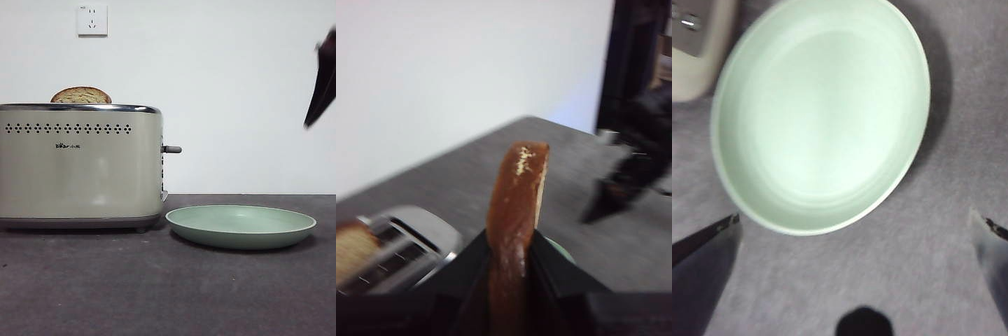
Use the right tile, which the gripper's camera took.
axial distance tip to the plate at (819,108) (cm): 15
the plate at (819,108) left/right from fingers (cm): 3 to the left
